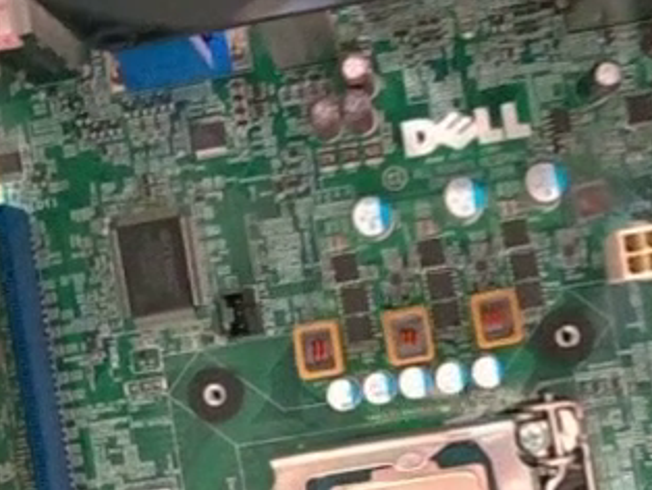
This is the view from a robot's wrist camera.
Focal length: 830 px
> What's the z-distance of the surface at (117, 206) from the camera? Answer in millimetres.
Depth: 180 millimetres.
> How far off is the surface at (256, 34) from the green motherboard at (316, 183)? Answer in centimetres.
Around 3.4 centimetres.
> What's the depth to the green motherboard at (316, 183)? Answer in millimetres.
Looks like 177 millimetres.
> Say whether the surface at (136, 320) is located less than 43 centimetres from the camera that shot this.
Yes
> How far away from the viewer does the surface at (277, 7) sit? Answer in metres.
Maybe 0.127 metres.
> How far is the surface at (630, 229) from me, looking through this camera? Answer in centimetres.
The camera is 15.9 centimetres from the surface at (630, 229).
